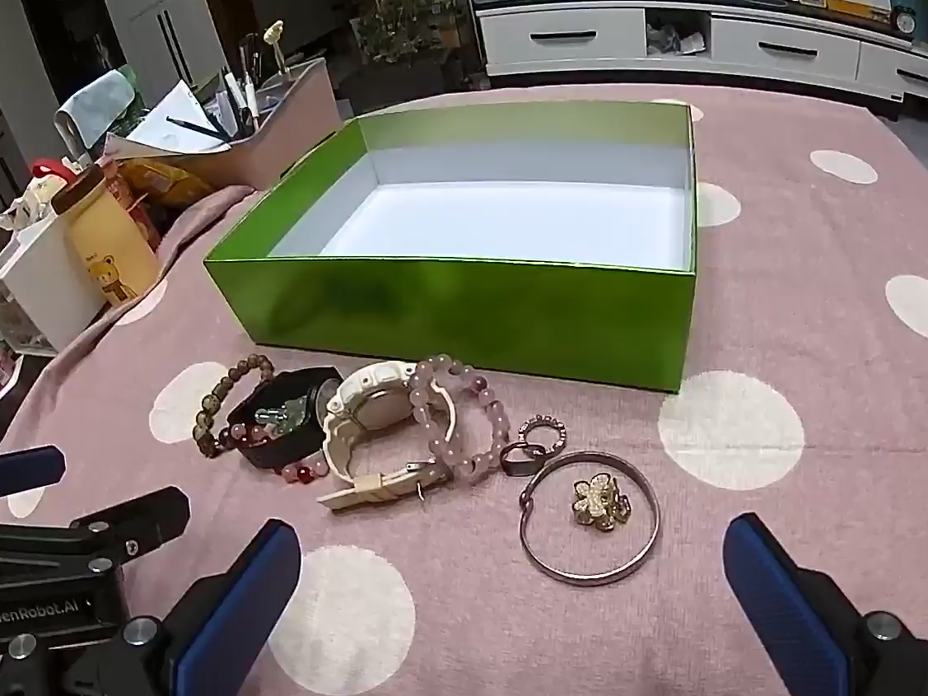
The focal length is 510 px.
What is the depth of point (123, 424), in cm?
28.7
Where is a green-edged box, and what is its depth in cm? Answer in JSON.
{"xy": [519, 236], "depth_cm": 34.4}
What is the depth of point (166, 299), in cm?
38.3
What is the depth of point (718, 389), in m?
0.240
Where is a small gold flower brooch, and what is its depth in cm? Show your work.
Position in the image: (601, 508)
Opposite edges: (574, 514), (623, 494)
Apparent size = sqrt((623 - 574)**2 + (514 - 494)**2) = 53 px
True size ~ 2.2 cm
Distance from the camera = focal length * true size / apparent size = 510 * 2.2 / 53 = 21.2 cm
